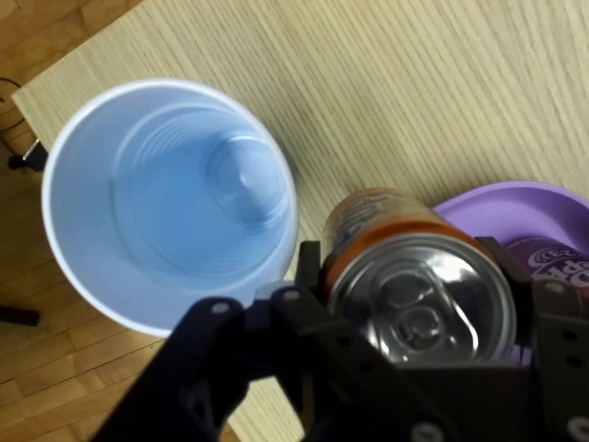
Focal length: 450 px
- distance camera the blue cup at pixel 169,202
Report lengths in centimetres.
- Approximately 23.1 centimetres.
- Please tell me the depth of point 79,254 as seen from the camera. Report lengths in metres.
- Approximately 0.174 metres.
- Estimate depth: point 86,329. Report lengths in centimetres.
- Approximately 116.1 centimetres.
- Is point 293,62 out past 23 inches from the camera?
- No.
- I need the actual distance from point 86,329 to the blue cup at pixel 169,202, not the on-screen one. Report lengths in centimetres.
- Approximately 107.5 centimetres.
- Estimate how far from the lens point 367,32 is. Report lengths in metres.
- Approximately 0.247 metres.
